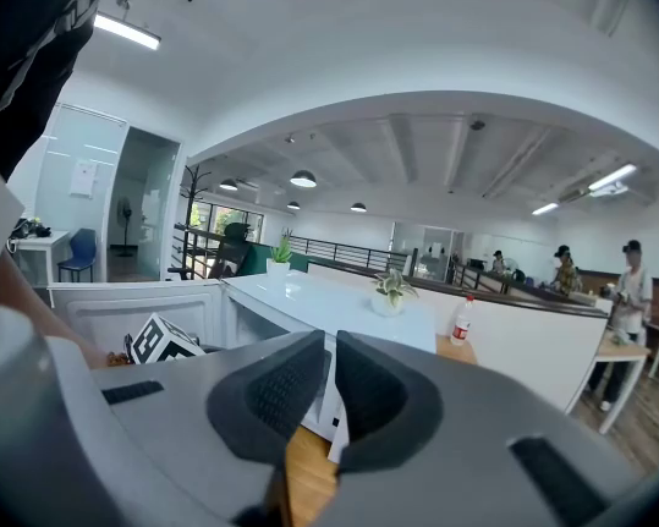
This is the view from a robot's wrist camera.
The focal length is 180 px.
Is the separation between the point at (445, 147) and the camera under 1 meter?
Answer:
no
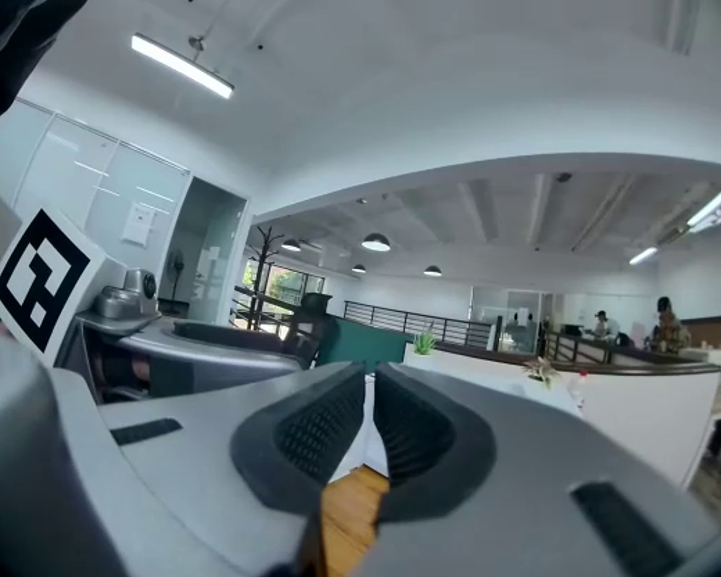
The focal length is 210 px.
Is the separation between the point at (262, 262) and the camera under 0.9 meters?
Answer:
no
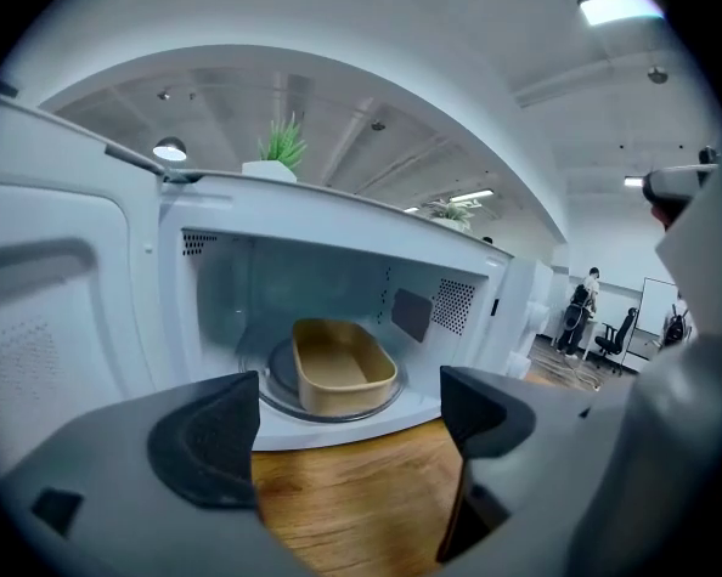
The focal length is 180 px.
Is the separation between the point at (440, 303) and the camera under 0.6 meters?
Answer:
yes
